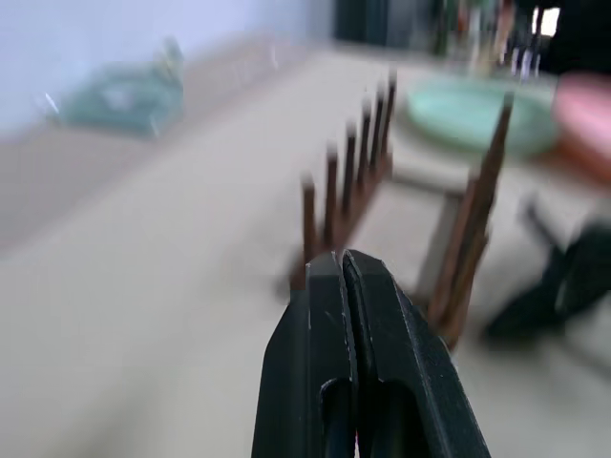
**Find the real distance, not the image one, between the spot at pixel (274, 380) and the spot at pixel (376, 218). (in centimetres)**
28.6 cm

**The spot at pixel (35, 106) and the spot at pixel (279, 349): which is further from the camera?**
the spot at pixel (35, 106)

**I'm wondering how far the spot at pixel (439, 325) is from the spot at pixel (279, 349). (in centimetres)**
19.2 cm

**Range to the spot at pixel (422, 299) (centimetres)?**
26.6 cm

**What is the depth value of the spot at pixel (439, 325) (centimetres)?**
23.1 cm

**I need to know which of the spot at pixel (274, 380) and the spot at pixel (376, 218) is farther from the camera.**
the spot at pixel (376, 218)

